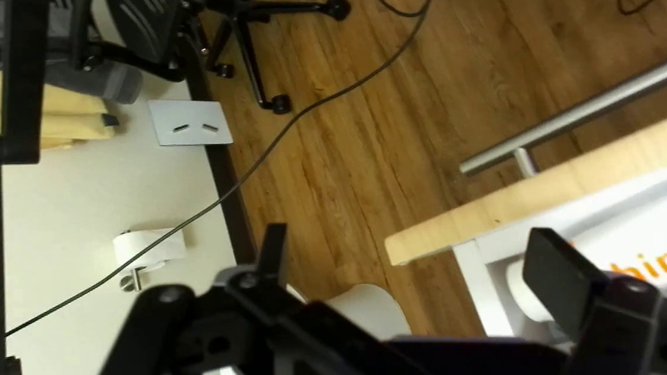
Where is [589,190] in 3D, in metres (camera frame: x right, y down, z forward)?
(0.113, 0.001, 0.196)

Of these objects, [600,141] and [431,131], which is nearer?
[600,141]

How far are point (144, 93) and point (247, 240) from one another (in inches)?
25.24

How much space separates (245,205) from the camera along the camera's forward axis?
168.2cm

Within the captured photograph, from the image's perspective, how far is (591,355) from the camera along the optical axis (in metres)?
0.083

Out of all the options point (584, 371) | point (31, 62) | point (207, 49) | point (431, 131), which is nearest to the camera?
point (584, 371)

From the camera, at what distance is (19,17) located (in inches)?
12.17

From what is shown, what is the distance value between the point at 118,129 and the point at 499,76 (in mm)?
1160

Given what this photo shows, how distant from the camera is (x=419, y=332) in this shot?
1190 millimetres

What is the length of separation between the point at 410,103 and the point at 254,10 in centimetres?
56.7

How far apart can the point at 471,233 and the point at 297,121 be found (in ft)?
4.206

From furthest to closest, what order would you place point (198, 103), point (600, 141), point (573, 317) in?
point (198, 103) > point (600, 141) > point (573, 317)

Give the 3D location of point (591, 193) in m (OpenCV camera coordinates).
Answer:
(0.114, 0.003, 0.195)

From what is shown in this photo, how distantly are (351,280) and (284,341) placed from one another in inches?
50.50

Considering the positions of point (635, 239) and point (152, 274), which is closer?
point (635, 239)

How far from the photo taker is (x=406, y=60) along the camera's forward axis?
3.883 feet

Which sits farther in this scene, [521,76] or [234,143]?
[234,143]

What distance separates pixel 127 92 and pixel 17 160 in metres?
0.913

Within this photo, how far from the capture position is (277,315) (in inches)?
3.76

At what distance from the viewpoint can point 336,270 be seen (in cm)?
138.8

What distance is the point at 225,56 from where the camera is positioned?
68.05 inches

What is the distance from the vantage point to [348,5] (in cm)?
130.2

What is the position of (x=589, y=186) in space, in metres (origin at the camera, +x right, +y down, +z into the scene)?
(0.113, -0.001, 0.196)
